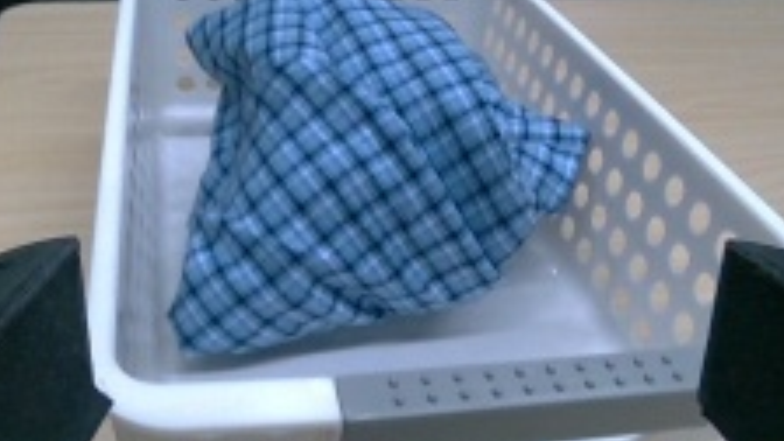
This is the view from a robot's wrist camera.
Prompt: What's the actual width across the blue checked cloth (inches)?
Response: Maybe 5.0in.

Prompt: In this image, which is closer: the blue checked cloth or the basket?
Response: The basket.

